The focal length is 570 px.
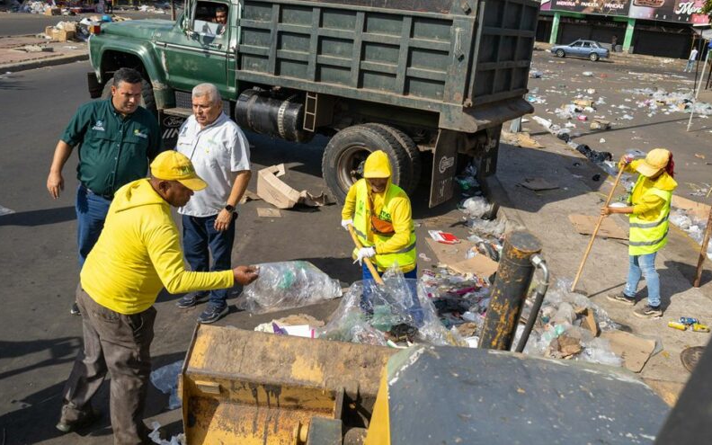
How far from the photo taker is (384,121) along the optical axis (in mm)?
6813

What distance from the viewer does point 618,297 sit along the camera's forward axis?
5141 mm

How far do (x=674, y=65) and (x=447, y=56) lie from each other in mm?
34218

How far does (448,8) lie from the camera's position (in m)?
5.77

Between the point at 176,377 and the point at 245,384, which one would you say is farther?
the point at 176,377

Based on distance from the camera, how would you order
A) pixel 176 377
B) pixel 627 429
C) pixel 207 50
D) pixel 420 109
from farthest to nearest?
pixel 207 50 > pixel 420 109 > pixel 176 377 > pixel 627 429

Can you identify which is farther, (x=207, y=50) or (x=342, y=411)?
(x=207, y=50)

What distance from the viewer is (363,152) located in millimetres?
6782

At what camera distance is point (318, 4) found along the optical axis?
645 centimetres

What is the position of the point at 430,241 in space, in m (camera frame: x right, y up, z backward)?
(0.80, -0.20, -6.14)

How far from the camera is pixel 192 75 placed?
7677 millimetres

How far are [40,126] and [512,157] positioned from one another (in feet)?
24.9

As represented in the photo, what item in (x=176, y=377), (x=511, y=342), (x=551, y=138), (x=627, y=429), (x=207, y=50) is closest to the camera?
(x=627, y=429)

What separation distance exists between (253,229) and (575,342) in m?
3.45

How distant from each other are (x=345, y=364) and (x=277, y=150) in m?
6.62

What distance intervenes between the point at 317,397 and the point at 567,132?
10721mm

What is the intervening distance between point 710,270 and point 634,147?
622cm

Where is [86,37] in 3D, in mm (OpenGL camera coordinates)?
(-9480, 6543, -20491)

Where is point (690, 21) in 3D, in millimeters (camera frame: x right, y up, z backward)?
(20297, 12203, -33573)

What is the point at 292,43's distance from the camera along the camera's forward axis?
6.79 m

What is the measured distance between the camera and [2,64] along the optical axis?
1343 centimetres

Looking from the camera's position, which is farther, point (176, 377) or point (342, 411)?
point (176, 377)

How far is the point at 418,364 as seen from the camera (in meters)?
1.74
